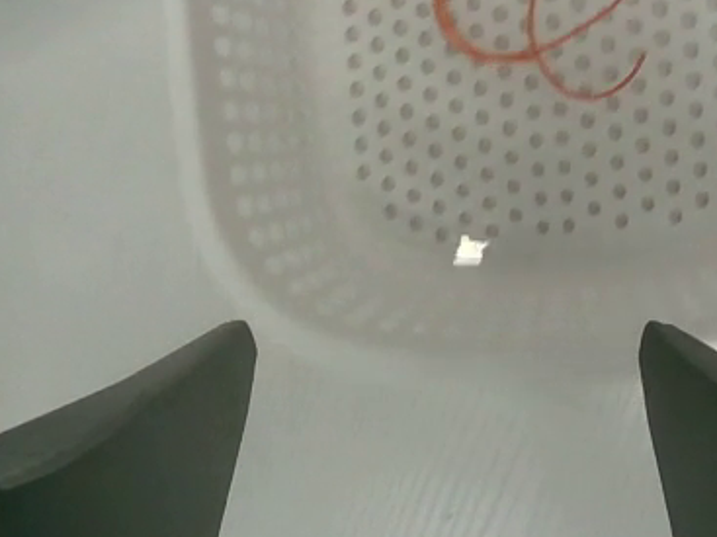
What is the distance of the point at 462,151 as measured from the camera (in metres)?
0.322

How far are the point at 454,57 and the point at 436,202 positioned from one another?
0.062 meters

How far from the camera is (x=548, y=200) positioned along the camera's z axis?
31.2 cm

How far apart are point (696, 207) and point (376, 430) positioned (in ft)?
0.544

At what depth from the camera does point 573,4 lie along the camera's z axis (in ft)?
1.011

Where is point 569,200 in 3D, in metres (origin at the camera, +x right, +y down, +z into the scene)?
(0.088, -0.028, 0.309)

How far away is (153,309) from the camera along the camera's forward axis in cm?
36.8

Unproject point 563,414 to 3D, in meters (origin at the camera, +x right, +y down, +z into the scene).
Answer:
(0.087, 0.062, 0.315)

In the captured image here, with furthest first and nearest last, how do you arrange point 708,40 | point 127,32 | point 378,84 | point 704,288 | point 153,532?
point 127,32 > point 378,84 > point 708,40 > point 704,288 > point 153,532

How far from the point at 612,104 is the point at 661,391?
7.85 inches

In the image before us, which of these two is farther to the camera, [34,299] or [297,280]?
[34,299]

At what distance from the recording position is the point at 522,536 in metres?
0.320

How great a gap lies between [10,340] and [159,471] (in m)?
0.315

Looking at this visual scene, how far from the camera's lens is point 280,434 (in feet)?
1.152

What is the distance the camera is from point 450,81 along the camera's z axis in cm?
32.4

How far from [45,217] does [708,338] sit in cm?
30.6

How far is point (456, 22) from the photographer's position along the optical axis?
323 mm

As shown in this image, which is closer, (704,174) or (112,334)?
(704,174)

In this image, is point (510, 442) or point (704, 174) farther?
point (510, 442)

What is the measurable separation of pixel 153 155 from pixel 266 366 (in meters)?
0.112

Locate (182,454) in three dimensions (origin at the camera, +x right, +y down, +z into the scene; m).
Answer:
(-0.026, 0.028, 0.118)

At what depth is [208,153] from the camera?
265 millimetres

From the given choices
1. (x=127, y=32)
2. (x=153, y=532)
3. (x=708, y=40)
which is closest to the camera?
(x=153, y=532)
